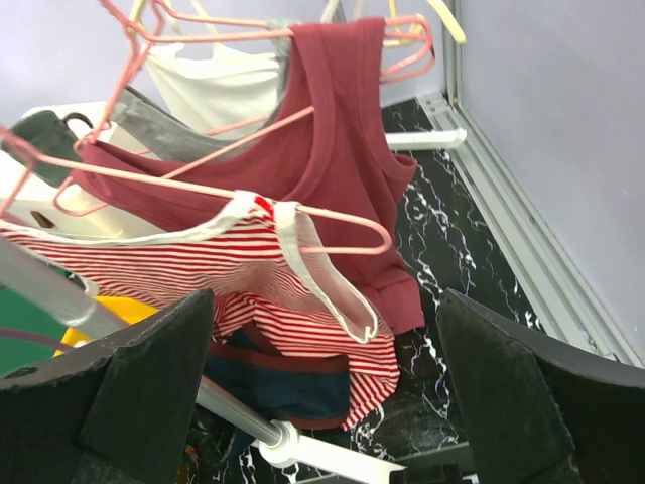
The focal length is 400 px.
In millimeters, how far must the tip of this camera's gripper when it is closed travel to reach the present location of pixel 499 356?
70

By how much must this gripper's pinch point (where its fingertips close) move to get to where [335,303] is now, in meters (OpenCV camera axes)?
(0.009, 0.029, 0.192)

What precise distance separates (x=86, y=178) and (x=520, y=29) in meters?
0.594

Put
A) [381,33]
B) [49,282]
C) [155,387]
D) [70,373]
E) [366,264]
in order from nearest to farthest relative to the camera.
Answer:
1. [70,373]
2. [155,387]
3. [49,282]
4. [381,33]
5. [366,264]

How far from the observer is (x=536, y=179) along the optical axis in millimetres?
654

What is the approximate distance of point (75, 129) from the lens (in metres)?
0.611

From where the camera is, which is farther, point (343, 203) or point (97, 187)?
point (343, 203)

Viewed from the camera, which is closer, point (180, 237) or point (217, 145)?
point (180, 237)

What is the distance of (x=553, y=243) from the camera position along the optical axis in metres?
0.626

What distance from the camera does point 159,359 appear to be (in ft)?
0.336

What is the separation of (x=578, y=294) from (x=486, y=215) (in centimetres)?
18.5

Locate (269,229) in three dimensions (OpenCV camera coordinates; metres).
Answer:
(-0.037, -0.011, 0.255)

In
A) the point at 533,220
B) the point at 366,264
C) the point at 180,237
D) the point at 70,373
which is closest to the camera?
the point at 70,373

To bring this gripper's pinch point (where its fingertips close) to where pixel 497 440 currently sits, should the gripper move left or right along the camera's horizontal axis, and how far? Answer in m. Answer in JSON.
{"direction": "right", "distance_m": 0.044}

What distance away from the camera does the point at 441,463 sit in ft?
1.571

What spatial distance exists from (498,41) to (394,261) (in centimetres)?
40.3

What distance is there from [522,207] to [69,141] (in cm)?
74.3

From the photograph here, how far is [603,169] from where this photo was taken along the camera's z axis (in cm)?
47.6

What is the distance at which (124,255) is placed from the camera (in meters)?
0.309

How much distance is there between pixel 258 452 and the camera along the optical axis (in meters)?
0.544

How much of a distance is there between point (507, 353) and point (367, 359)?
0.470m

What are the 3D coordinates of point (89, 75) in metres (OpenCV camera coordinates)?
(-0.458, -0.330, 0.752)

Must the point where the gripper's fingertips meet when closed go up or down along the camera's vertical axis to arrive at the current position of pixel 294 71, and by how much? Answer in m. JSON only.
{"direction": "up", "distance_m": 0.163}

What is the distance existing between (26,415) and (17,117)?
3.199 feet

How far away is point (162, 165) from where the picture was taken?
0.387 metres

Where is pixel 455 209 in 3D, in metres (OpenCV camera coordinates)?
(0.224, -0.065, 0.688)

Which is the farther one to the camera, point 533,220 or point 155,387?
point 533,220
